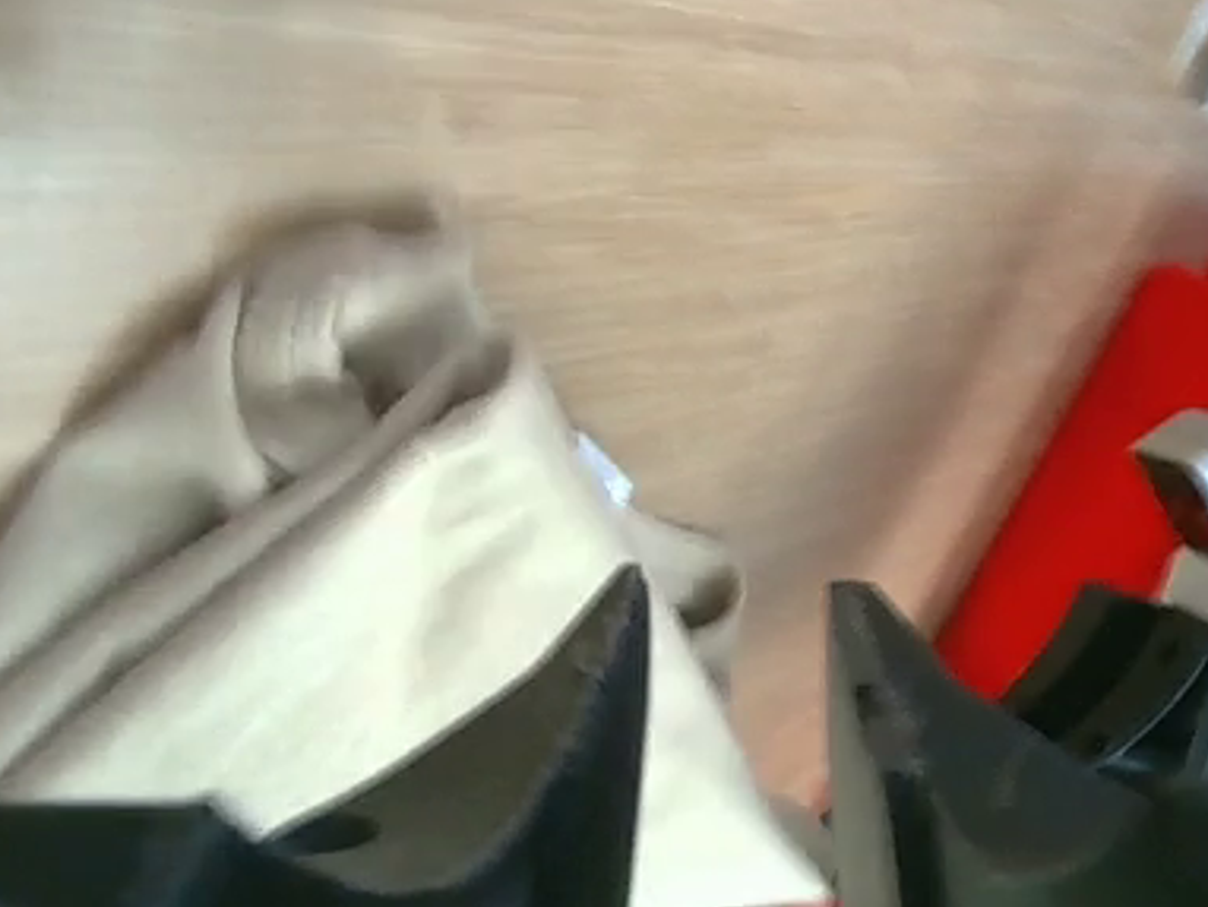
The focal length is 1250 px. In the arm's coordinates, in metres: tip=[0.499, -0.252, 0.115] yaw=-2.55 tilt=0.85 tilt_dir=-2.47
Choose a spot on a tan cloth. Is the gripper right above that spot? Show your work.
Tan cloth: pixel (336, 523)
Spot straight below the gripper: (292, 258)
Error right in the image: about -0.015 m, after correcting for the viewing angle (in raw pixels, the point is right of the landing spot)
Error up in the image: about -0.037 m
Image right, in the arm's axes = (cos(yaw), sin(yaw)) = (cos(-2.55), sin(-2.55)) = (-0.830, -0.558)
Image up, in the arm's axes = (-sin(yaw), cos(yaw)) = (0.558, -0.830)
Move = error right * image right + error up * image up = -0.015 * (-0.830, -0.558) + (-0.037) * (0.558, -0.830) = (-0.008, 0.039) m
New position = tip + move = (0.499, -0.252) + (-0.008, 0.039) = (0.491, -0.213) m
Distance to move = sqrt((-0.008)^2 + 0.039^2) = 0.040 m
Lined up (within 0.02 m)? 0.040 >= 0.02, so no
